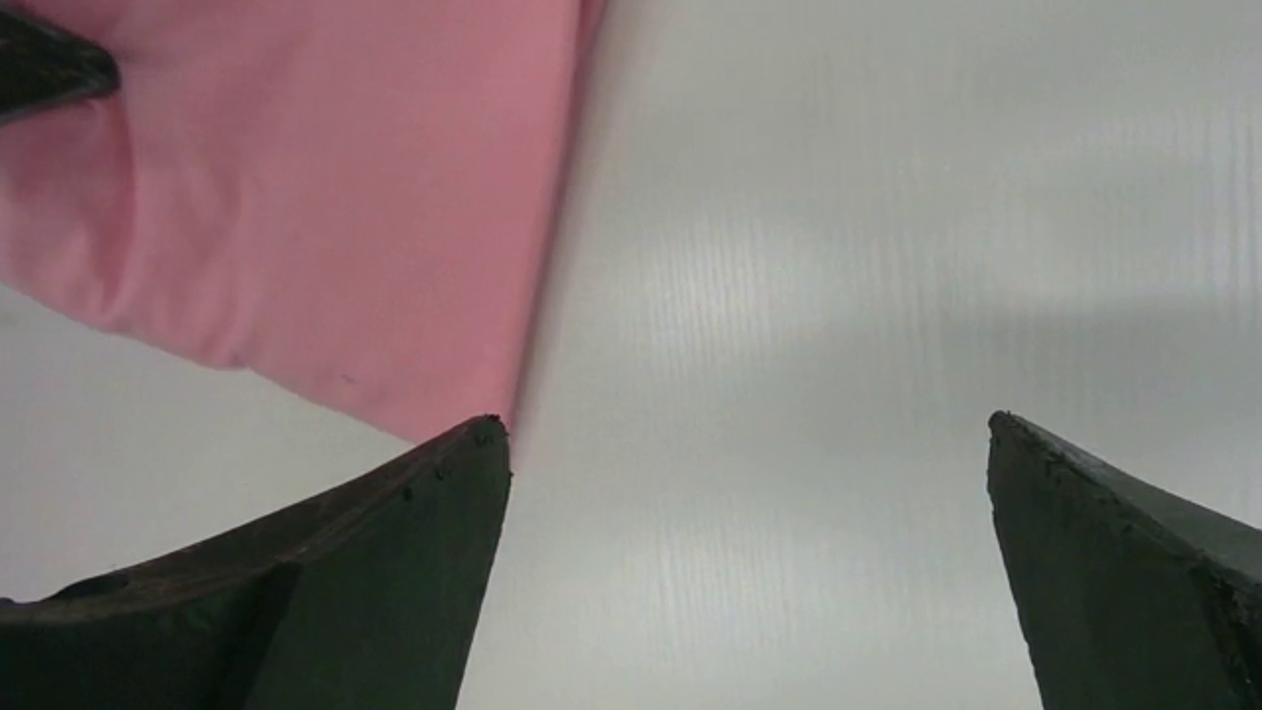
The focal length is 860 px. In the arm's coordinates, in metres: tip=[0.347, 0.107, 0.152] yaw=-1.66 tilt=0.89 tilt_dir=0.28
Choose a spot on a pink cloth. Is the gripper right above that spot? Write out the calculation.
Pink cloth: pixel (277, 215)
Going straight down, the gripper lands at: (917, 374)
Gap right in the image ≈ -0.251 m
Gap up in the image ≈ 0.055 m
Image right, in the arm's axes = (cos(yaw), sin(yaw)) = (cos(-1.66), sin(-1.66)) = (-0.089, -0.996)
Image up, in the arm's axes = (-sin(yaw), cos(yaw)) = (0.996, -0.089)
Move = gap right × image right + gap up × image up = -0.251 × (-0.089, -0.996) + 0.055 × (0.996, -0.089) = (0.077, 0.245) m
Goal = tip + move = (0.347, 0.107) + (0.077, 0.245) = (0.424, 0.352) m
Distance to move = √(0.077² + 0.245²) = 0.257 m
Lined up (within 0.02 m)? 0.257 ≥ 0.02, so no
